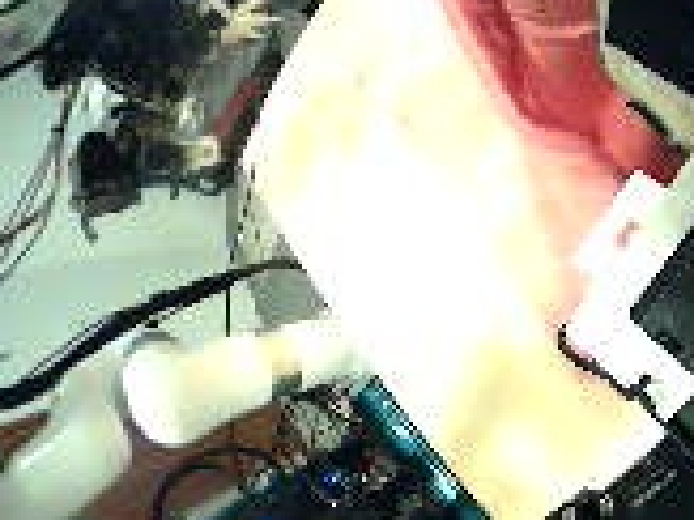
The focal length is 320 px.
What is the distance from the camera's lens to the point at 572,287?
22.8cm

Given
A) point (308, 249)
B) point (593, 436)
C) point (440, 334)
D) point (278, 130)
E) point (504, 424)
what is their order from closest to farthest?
1. point (593, 436)
2. point (504, 424)
3. point (440, 334)
4. point (308, 249)
5. point (278, 130)

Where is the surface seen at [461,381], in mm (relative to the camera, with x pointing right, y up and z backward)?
(119, -130, -314)

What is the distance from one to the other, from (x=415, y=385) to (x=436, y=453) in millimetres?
142

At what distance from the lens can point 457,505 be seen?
1.214 ft

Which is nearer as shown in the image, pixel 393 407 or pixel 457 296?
pixel 457 296

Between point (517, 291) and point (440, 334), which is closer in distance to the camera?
point (517, 291)

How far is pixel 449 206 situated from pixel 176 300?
34.1 cm

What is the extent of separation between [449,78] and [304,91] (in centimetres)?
28.2

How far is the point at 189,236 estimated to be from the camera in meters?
2.259

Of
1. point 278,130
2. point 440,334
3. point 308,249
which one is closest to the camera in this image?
point 440,334

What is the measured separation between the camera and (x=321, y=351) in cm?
43.2

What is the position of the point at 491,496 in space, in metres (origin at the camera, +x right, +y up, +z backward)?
(0.152, -0.275, -0.282)

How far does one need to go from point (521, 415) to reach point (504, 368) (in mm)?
53

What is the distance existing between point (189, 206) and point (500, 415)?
2.503 metres

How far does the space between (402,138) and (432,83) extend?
71 mm

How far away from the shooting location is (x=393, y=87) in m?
0.382

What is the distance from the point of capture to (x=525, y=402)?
25.7cm

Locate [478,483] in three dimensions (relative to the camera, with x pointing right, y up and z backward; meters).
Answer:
(0.139, -0.262, -0.295)

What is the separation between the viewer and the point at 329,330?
17.98 inches

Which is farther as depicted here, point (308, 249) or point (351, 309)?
point (308, 249)

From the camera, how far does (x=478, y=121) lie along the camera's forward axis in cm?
29.3

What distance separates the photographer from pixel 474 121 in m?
0.297
